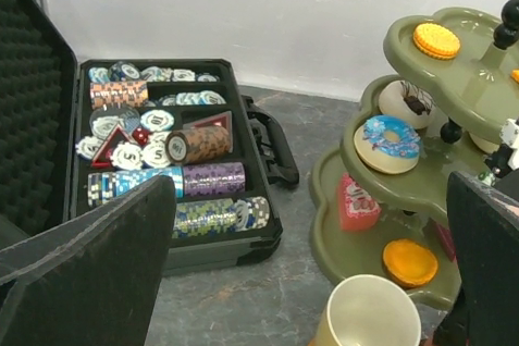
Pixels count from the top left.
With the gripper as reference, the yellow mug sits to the right.
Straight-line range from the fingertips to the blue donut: 0.348 meters.
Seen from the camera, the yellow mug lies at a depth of 0.441 meters.
